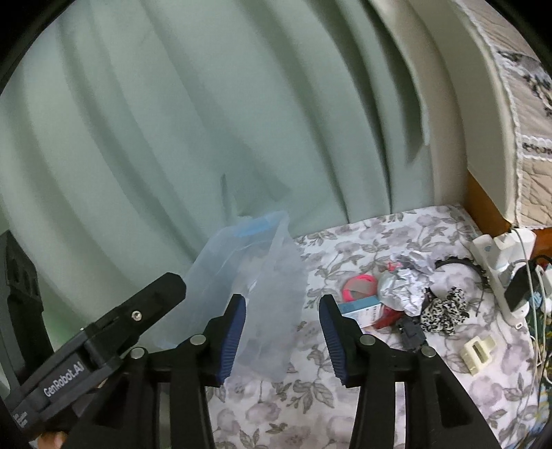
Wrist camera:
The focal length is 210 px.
Q1. From this vantage point, how far off is the spot at pixel (377, 348)?
A1. Around 6.9 cm.

Q2. In terms of depth, which comes first from the camera: the spot at pixel (101, 287) or the spot at pixel (307, 256)?
A2. The spot at pixel (101, 287).

Q3. What depth does the camera see the spot at pixel (210, 309) at?
A3. Around 44.9 cm.

Q4. Camera distance of the spot at pixel (356, 360)?
A4. Around 6.8 cm.

Q5. From where the camera sits, does the spot at pixel (395, 111) lie nearer than the spot at pixel (307, 408)? Reply YES or NO.
A5. NO.

